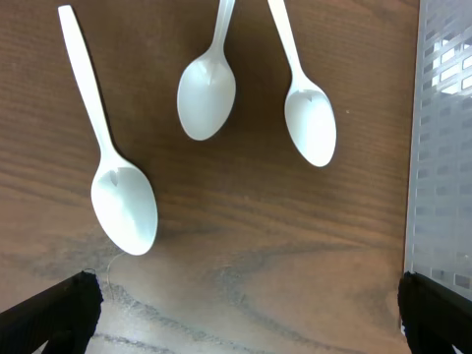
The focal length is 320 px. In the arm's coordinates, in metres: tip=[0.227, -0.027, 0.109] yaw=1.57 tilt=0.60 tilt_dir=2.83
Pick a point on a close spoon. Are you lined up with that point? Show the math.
Close spoon: pixel (122, 195)
Where the gripper would land if it went straight down: (208, 248)
Gap right in the picture ≈ -0.055 m
Gap up in the picture ≈ 0.034 m
Picture right, in the arm's axes = (cos(yaw), sin(yaw)) = (cos(1.57), sin(1.57)) = (0.001, 1.000)
Picture up, in the arm's axes = (-sin(yaw), cos(yaw)) = (-1.000, 0.001)
Move = gap right × picture right + gap up × picture up = -0.055 × (0.001, 1.000) + 0.034 × (-1.000, 0.001) = (-0.034, -0.055) m
Goal = tip + move = (0.227, -0.027) + (-0.034, -0.055) = (0.193, -0.082) m
Length of the move = √((-0.034)² + (-0.055)²) = 0.065 m
Lined up (within 0.02 m)? 0.065 ≥ 0.02, so no
